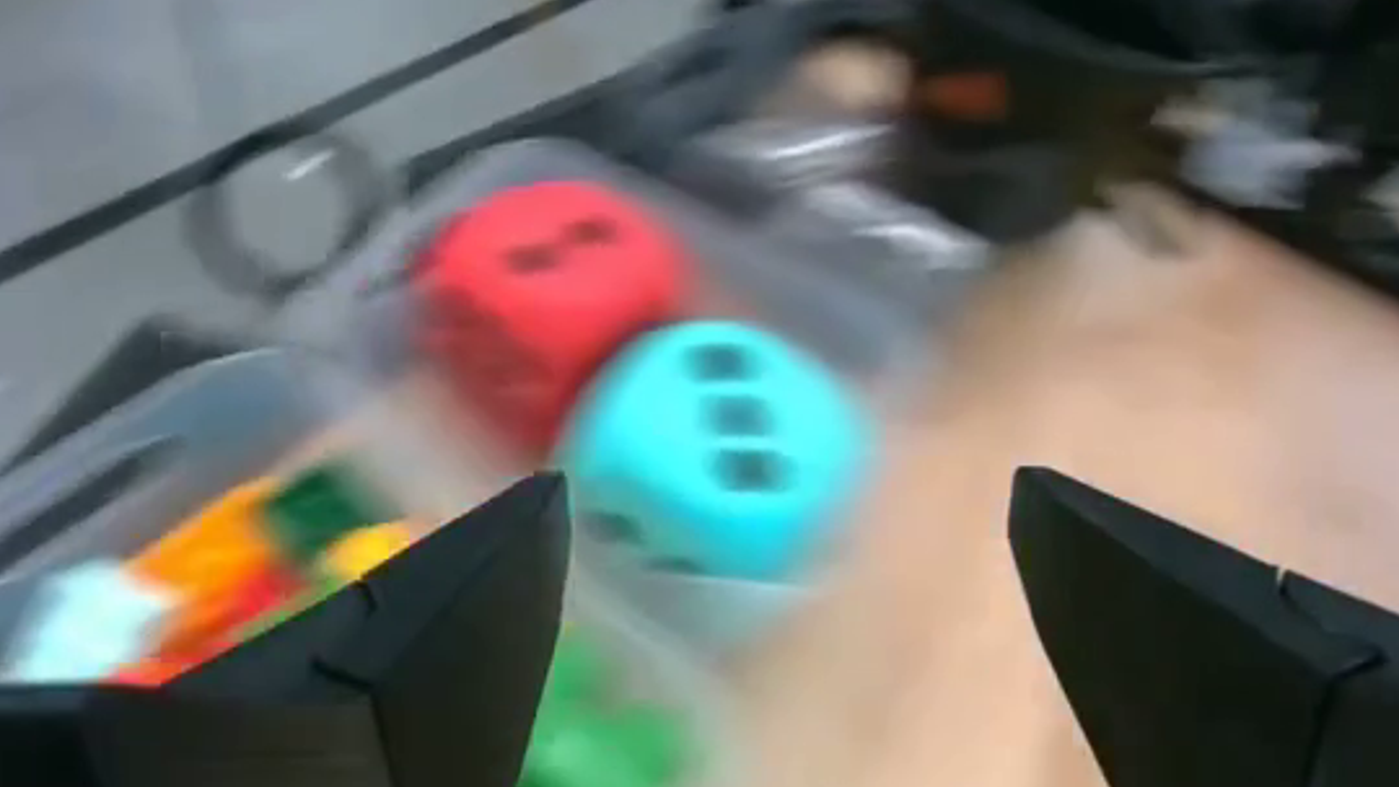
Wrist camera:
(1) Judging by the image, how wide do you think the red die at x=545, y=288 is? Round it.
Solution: Somewhere near 10 cm.
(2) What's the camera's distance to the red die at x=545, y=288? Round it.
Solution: Roughly 29 cm.
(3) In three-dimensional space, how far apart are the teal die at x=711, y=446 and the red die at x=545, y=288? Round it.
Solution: approx 8 cm
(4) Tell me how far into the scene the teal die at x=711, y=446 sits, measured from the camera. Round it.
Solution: Around 26 cm.
